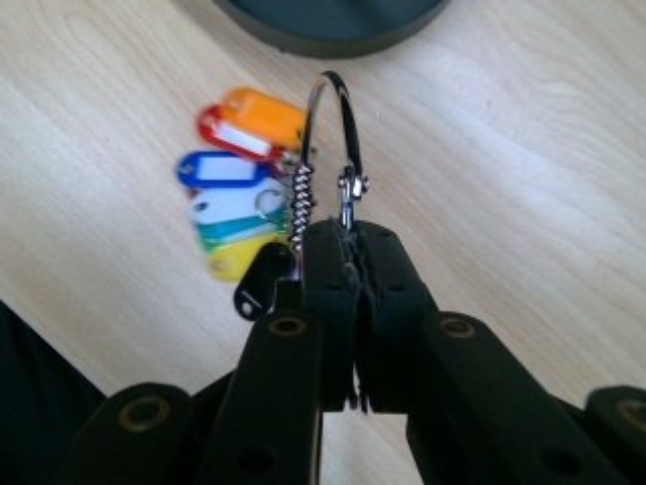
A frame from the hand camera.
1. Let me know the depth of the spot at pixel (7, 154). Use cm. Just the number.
22.8
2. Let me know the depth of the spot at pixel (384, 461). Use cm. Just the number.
24.7
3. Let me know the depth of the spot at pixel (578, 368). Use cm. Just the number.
24.2
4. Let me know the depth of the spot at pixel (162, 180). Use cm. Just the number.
23.0
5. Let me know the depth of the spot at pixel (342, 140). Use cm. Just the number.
22.8
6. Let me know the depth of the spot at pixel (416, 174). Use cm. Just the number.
23.0
